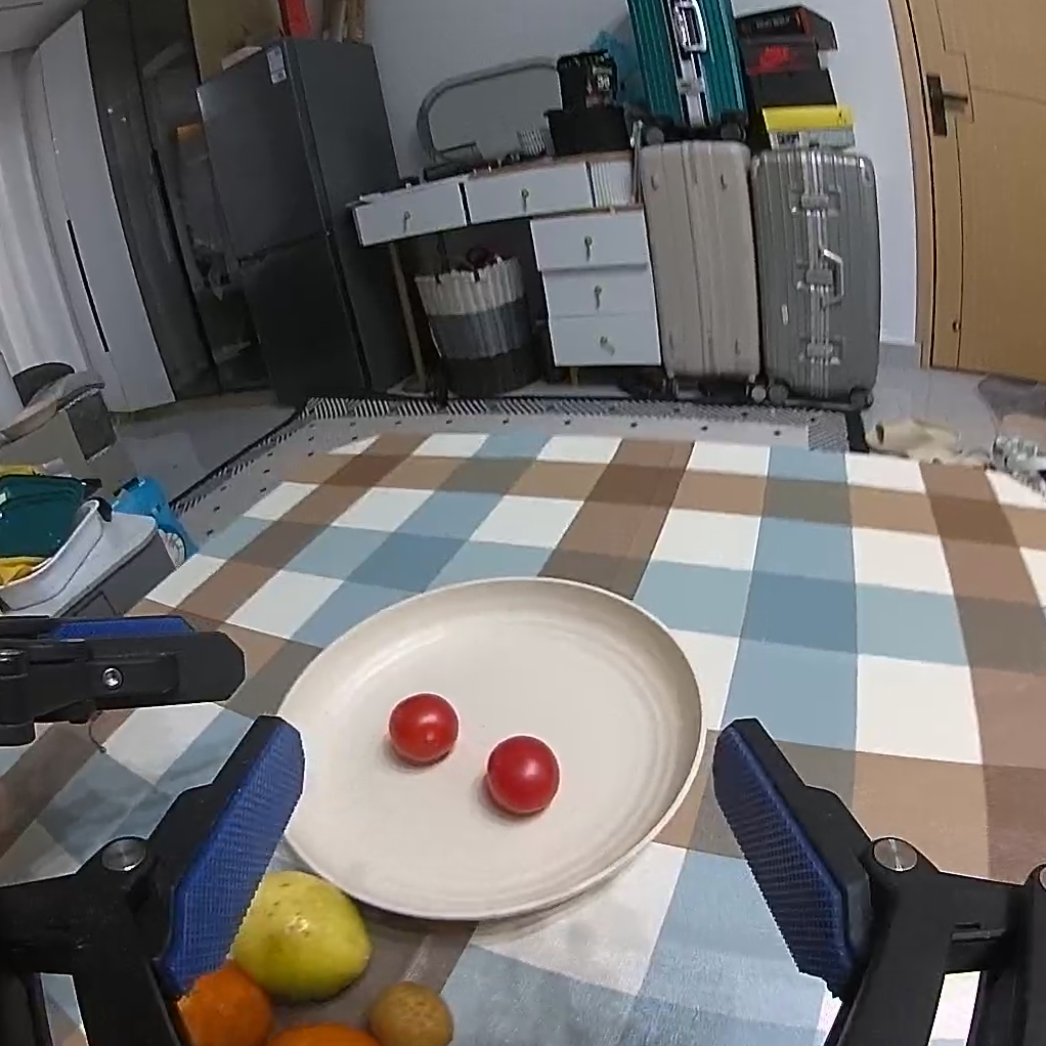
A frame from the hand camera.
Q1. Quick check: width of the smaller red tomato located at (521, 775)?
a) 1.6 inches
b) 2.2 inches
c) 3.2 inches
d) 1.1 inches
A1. d)

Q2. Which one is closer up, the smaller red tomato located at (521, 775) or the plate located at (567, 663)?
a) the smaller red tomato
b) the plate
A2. a)

